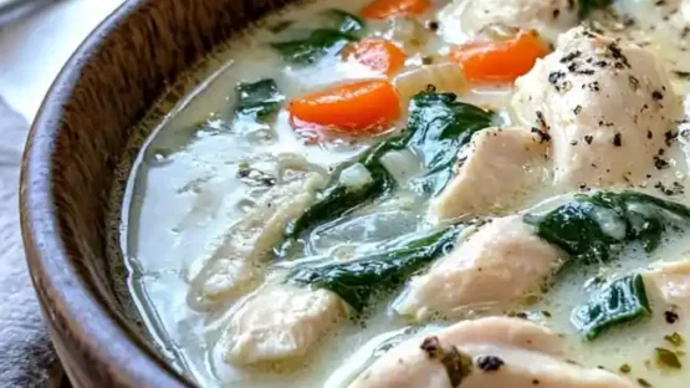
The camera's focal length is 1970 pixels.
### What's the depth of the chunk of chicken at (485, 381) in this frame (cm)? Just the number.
28.7

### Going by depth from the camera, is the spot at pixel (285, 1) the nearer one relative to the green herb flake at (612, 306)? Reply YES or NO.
NO

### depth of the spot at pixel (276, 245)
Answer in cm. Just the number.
32.7

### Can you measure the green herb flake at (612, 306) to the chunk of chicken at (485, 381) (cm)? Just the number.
3.1

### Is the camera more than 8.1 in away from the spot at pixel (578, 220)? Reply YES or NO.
YES

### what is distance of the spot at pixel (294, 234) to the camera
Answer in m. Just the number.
0.329

